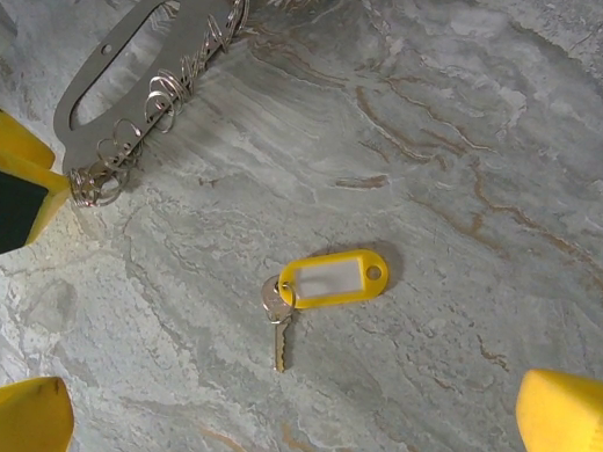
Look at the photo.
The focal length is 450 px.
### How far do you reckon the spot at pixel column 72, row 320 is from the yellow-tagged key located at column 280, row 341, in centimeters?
12.1 cm

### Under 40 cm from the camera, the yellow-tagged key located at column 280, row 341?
Yes

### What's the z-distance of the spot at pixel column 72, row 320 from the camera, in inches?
Depth: 9.5 in.

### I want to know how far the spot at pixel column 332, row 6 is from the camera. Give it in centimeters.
I'd say 23.9 cm.

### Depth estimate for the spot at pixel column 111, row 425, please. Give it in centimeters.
The camera is 21.7 cm from the spot at pixel column 111, row 425.

